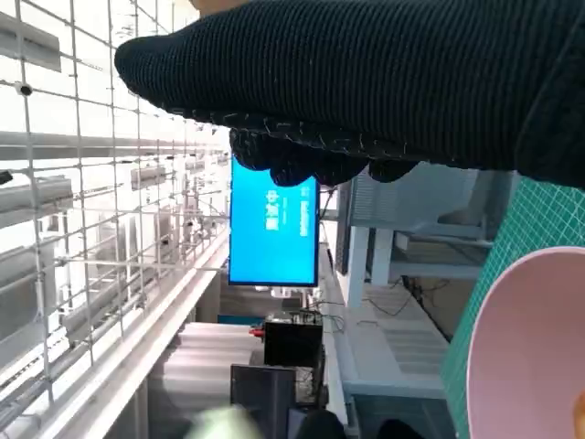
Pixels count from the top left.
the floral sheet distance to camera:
Floral sheet not found
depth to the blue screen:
1.36 metres
